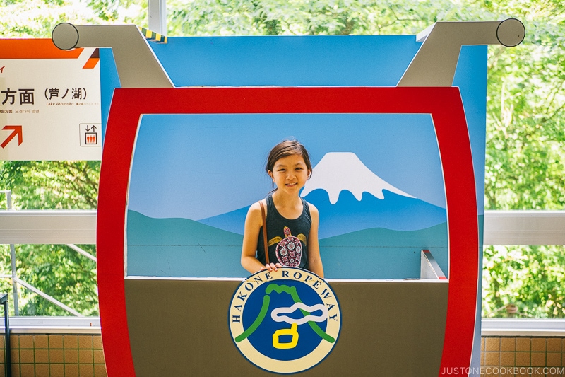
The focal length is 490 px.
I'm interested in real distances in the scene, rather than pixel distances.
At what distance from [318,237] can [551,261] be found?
5.22 feet

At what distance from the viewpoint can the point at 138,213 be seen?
2324 mm

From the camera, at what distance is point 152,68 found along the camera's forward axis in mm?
1625

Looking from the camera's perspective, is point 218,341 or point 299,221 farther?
point 299,221

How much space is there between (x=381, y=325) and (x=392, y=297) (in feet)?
0.35

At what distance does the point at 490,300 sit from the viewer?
2.99 m

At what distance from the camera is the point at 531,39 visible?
286cm

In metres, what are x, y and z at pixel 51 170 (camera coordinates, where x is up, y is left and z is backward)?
(0.11, 1.38, -2.92)

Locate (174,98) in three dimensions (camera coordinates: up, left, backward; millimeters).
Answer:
(297, 359, -1620)

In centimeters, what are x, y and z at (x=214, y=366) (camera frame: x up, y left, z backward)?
(-63, 24, -172)

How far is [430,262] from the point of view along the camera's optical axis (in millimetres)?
2178

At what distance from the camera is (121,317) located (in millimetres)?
1691

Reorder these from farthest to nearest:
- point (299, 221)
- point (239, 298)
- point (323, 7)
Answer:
point (323, 7) → point (299, 221) → point (239, 298)

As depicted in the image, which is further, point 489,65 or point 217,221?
point 489,65

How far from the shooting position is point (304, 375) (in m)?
1.73

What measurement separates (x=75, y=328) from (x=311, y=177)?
1791 millimetres

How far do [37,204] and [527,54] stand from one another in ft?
10.0

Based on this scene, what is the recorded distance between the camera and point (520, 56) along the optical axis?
113 inches

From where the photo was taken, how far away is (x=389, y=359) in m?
1.70

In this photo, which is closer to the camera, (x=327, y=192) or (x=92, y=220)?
(x=327, y=192)

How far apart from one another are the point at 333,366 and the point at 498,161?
1.81 metres

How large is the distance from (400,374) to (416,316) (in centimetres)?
22

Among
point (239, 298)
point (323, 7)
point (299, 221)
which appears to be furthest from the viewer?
point (323, 7)
